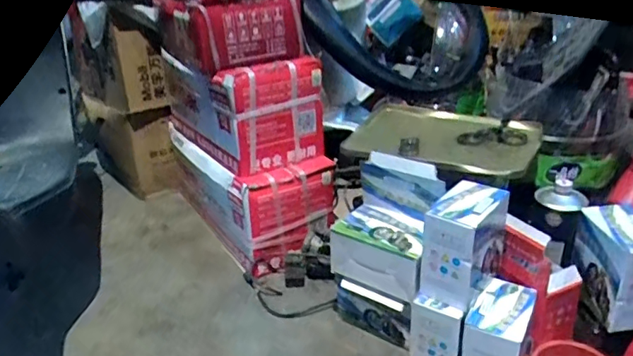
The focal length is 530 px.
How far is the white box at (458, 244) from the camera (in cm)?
77.7
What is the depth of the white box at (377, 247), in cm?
86.5
